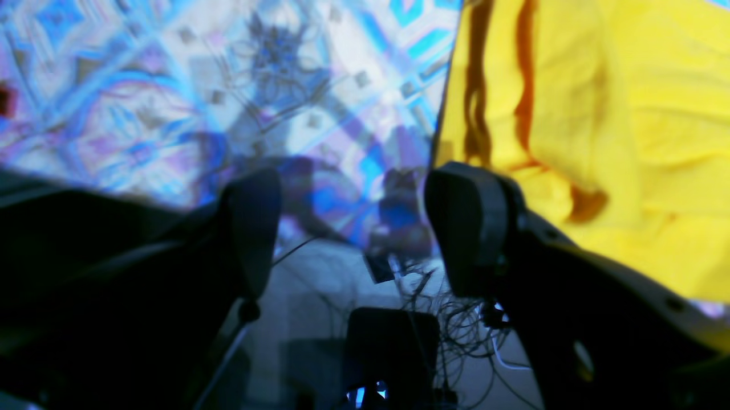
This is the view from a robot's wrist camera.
| lens-to-fabric near column 599, row 114 distance | 15 cm |
| the point at column 296, row 77 distance from the point at column 549, row 25 | 12 cm |
